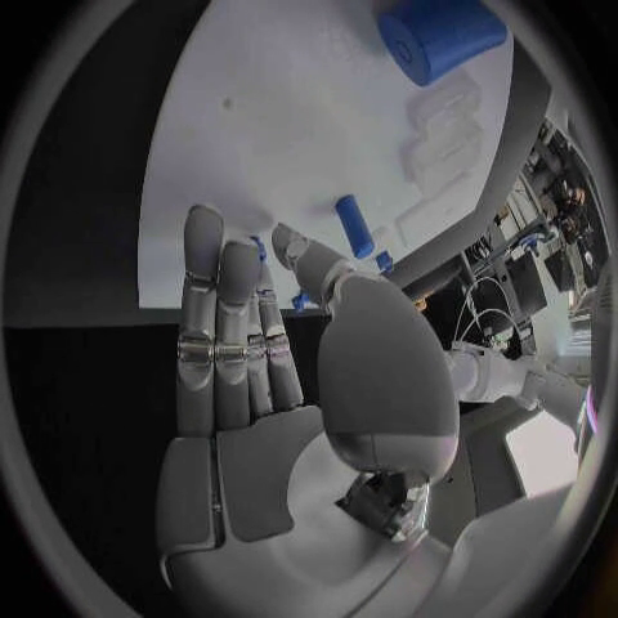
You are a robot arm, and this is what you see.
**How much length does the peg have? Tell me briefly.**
Around 4.2 cm long.

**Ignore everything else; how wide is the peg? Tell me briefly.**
Around 1.6 cm across.

